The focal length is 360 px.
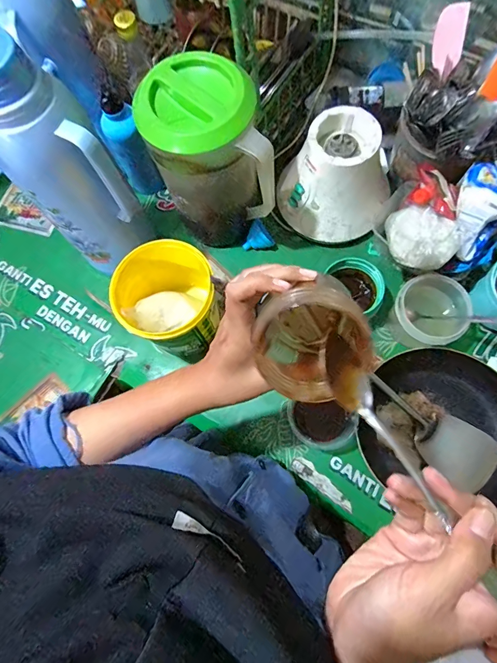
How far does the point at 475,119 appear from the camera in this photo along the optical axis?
497mm

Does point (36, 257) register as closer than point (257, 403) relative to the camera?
No

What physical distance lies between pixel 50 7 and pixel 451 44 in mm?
555

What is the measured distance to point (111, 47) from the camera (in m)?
0.61

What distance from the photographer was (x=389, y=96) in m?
0.62

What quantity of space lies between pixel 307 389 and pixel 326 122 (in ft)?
1.54

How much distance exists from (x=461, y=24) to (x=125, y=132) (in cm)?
51.2

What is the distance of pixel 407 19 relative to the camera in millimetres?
587

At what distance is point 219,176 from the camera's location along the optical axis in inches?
19.54

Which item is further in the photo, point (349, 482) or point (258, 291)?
point (349, 482)

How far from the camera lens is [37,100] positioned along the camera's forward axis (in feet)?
1.24

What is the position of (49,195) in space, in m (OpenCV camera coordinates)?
(-0.254, -0.174, 0.463)

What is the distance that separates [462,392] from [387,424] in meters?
0.13

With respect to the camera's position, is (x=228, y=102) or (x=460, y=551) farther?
(x=228, y=102)

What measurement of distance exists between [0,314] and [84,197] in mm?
320

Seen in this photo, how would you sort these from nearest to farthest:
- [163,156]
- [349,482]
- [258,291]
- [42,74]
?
[258,291], [42,74], [163,156], [349,482]

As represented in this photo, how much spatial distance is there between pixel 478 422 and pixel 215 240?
0.52 metres

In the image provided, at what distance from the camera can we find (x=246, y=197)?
573mm

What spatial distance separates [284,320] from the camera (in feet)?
1.14

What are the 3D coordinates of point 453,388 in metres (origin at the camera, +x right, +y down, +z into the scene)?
(0.323, 0.090, 0.573)

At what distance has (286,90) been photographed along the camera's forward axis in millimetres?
624

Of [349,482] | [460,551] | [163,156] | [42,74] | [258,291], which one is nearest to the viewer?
[460,551]

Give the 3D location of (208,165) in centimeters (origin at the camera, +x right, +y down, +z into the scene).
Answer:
(-5.1, -21.4, 46.7)
